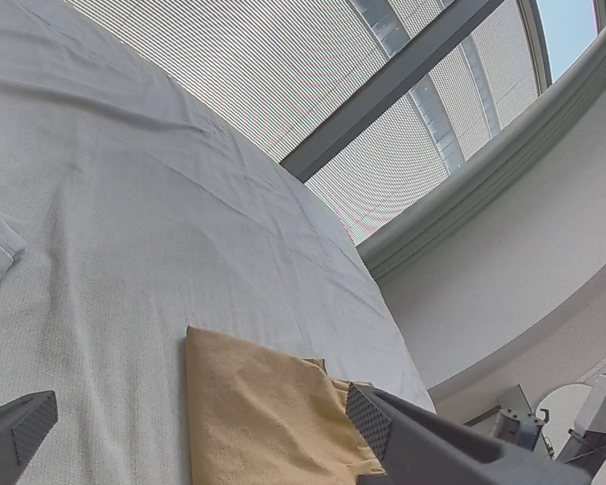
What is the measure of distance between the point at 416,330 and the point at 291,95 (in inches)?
62.34

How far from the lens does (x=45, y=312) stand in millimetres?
183

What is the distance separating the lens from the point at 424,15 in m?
1.30

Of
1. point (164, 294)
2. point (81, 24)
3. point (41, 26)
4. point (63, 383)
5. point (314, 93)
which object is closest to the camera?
point (63, 383)

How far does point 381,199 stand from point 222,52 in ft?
3.88

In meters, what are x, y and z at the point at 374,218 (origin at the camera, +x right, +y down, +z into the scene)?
(0.427, -0.139, 1.931)

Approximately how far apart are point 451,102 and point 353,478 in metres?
1.74

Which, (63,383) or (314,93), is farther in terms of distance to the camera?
(314,93)

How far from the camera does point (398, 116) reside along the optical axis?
59.64 inches

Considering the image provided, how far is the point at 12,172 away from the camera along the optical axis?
213 millimetres

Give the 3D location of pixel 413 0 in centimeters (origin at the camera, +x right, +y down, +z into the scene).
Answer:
(57.4, -105.0, 122.5)

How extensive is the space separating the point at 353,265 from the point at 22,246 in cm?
117.8

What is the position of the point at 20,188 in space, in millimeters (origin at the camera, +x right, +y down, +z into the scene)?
(-264, -54, 214)

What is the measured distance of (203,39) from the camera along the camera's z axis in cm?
99.0

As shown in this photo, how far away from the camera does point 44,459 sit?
127mm

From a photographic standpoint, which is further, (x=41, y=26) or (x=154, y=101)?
(x=154, y=101)

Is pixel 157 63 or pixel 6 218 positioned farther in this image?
pixel 157 63

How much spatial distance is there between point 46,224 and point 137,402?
18.5 cm

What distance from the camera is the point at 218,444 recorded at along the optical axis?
0.748 ft

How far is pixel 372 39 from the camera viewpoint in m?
1.28

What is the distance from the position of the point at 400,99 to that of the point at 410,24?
352mm

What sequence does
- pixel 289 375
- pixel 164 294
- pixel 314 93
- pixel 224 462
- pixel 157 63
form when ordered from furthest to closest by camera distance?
pixel 314 93 → pixel 157 63 → pixel 289 375 → pixel 164 294 → pixel 224 462

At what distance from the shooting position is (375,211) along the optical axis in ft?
6.22
